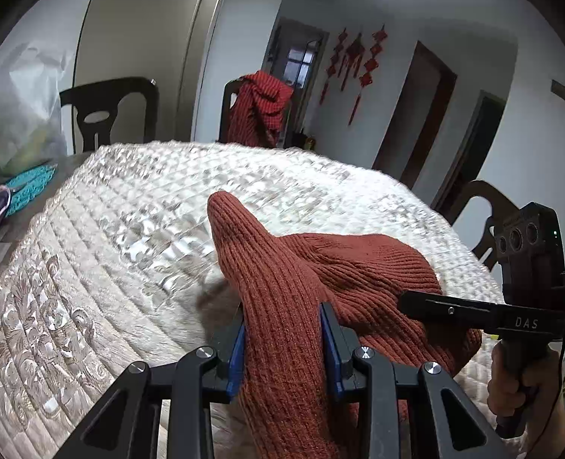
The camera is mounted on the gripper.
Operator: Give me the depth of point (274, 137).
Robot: Its depth is about 1113 millimetres.
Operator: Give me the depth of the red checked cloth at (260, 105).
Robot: Its depth is about 992 millimetres.
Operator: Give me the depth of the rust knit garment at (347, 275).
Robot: Its depth is about 151 millimetres.
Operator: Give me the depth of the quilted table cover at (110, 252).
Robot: Its depth is about 202 millimetres.
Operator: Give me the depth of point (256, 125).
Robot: Its depth is about 1054 millimetres.
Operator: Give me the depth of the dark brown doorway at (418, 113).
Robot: Its depth is about 2335 millimetres.
